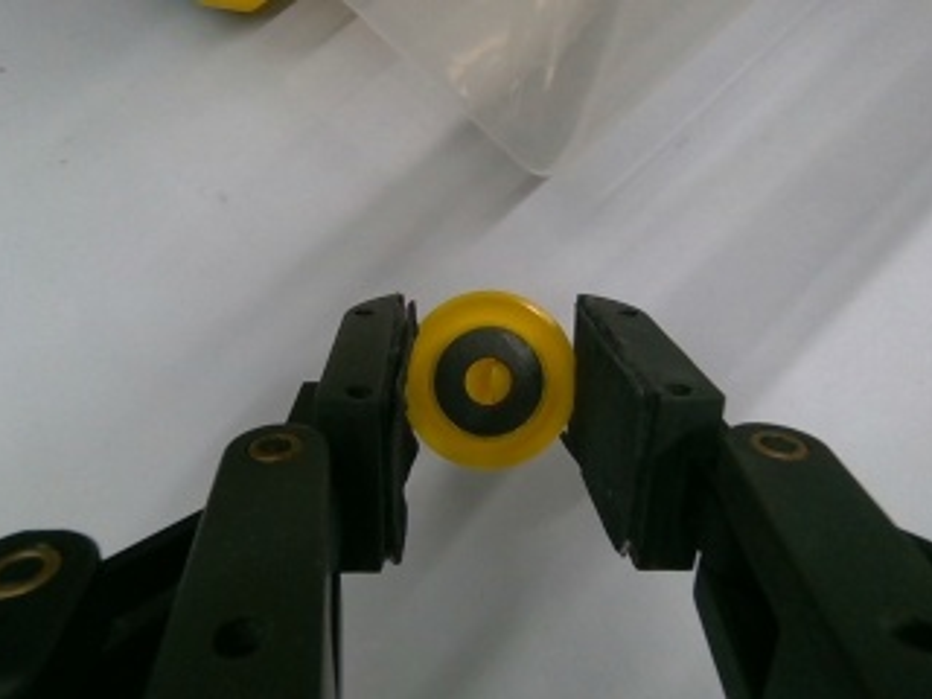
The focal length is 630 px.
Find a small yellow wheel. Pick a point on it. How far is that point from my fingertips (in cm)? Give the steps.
Where the fingertips would meet: pixel (505, 361), depth ≈ 11.2 cm
Small yellow wheel: pixel (487, 382), depth ≈ 9.4 cm
Forward = object depth - fingertip depth = 9.4 - 11.2 = -1.8 cm
Right of the fingertips ≈ -0.4 cm
Down from the fingertips ≈ 0.3 cm
Distance = √(forward² + right² + down²) = √((-1.8)² + (-0.4)² + 0.3²) = 1.9 cm
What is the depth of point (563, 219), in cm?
14.6
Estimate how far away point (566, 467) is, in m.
0.131
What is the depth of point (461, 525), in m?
0.129
